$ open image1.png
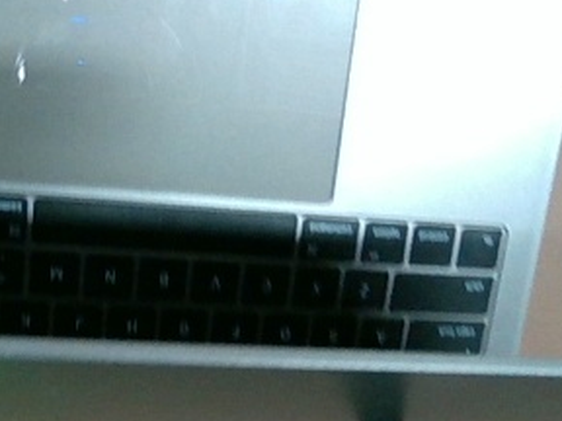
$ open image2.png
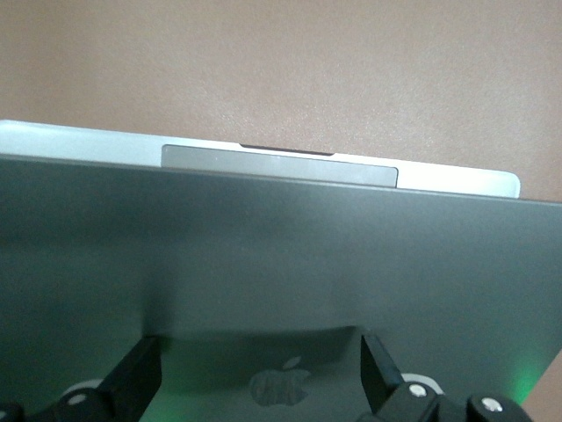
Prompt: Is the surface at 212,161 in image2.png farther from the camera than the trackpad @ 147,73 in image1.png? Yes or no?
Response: No

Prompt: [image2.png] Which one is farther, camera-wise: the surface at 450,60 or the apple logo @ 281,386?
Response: The surface at 450,60

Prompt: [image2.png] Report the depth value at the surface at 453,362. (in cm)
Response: 17.4 cm

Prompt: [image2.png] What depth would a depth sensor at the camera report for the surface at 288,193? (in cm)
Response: 13.0 cm

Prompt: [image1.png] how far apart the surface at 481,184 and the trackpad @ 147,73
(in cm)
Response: 13.0 cm

